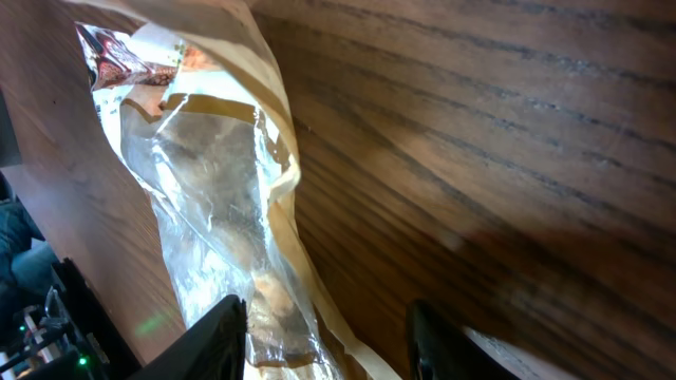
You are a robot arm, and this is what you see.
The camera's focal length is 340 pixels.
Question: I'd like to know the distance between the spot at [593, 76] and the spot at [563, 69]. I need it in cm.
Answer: around 0.5 cm

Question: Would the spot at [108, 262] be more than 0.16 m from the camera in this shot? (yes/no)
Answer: yes

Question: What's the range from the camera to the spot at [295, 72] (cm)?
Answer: around 10.7 cm

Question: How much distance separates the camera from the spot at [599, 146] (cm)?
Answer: around 6.5 cm

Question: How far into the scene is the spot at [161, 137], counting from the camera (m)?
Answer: around 0.112 m

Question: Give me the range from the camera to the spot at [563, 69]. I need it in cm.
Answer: around 6.5 cm

